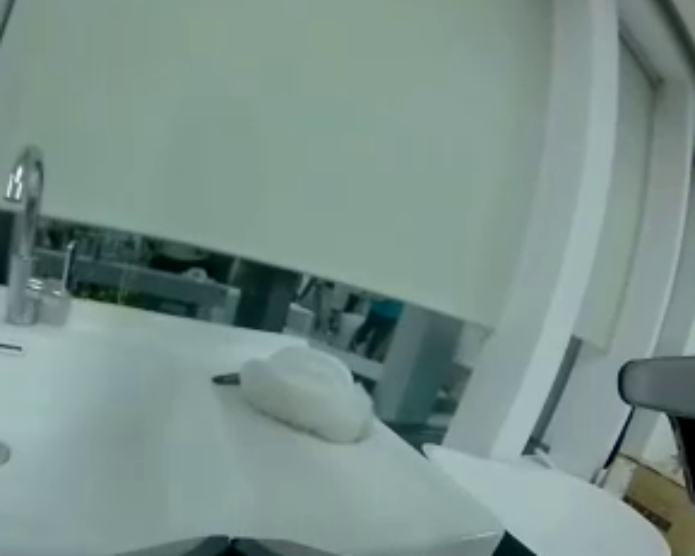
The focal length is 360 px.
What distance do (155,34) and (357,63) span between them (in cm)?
46.4

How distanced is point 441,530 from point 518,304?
1.093 m

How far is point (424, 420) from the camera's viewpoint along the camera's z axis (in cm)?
160.3

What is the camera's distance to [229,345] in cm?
58.7

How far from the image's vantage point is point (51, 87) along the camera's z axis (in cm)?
55.1

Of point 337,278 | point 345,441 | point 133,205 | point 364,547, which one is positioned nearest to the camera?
point 364,547

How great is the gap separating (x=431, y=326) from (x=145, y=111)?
126.7 centimetres

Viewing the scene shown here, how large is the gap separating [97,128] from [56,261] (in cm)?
72.9

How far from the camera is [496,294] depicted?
4.044 ft

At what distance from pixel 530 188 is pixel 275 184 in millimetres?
885

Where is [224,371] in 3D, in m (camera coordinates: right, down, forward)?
(-0.178, 0.138, 0.505)

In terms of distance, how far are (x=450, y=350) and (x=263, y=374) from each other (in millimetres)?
1311

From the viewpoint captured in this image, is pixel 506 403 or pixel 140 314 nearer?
pixel 140 314

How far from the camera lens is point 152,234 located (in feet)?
2.255

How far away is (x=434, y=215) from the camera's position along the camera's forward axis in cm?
104.9

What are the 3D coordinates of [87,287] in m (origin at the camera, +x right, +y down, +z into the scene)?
(-0.919, -0.002, 1.089)

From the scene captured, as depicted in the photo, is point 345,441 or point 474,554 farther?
point 345,441

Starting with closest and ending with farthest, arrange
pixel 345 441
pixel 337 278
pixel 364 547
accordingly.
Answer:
1. pixel 364 547
2. pixel 345 441
3. pixel 337 278

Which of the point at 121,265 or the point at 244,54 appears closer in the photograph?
the point at 244,54

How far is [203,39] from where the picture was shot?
2.290 ft

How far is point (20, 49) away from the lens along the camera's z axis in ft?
1.662

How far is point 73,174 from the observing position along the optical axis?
59.3 centimetres

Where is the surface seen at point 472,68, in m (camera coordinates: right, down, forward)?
(0.387, -0.609, 1.072)
